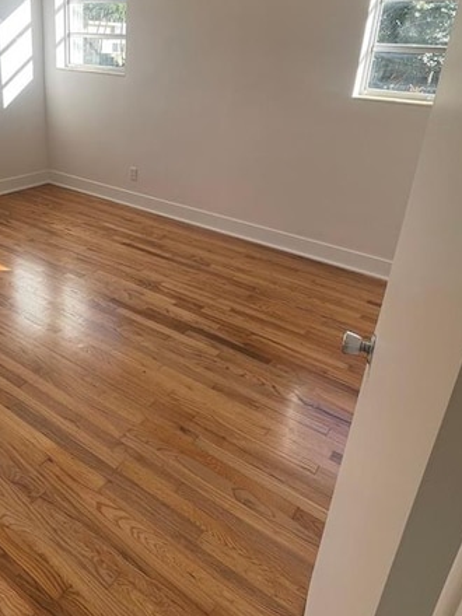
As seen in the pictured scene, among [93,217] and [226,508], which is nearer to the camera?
[226,508]

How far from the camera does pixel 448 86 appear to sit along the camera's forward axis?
82 cm

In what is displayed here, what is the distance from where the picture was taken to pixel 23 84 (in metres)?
4.18

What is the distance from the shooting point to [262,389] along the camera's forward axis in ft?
7.79

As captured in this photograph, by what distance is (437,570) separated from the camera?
21.2 inches

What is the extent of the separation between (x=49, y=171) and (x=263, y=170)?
253cm

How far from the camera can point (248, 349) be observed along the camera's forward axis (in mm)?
2648

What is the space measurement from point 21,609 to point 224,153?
10.7ft

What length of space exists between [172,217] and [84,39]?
1988 mm

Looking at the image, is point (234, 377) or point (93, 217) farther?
point (93, 217)

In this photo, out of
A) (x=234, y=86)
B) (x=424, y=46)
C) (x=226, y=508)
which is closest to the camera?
(x=226, y=508)

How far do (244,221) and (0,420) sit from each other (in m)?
2.58

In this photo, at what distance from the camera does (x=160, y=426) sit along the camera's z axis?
207 centimetres

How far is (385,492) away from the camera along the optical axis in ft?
2.25

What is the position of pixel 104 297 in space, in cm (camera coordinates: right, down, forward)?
(-82, -8, 292)

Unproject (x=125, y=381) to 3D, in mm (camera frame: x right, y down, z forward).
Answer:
(-526, 339, 2275)

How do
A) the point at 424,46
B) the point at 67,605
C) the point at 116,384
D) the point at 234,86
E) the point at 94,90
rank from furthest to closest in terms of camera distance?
the point at 94,90 → the point at 234,86 → the point at 424,46 → the point at 116,384 → the point at 67,605

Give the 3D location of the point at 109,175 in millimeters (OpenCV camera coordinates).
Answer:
(-1230, -1340, 4446)

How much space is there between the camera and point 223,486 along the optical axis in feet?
6.14

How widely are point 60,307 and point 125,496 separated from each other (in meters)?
1.36

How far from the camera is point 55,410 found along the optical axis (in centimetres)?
203

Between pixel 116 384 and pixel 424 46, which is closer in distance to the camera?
pixel 116 384

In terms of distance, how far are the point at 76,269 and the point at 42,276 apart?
244mm
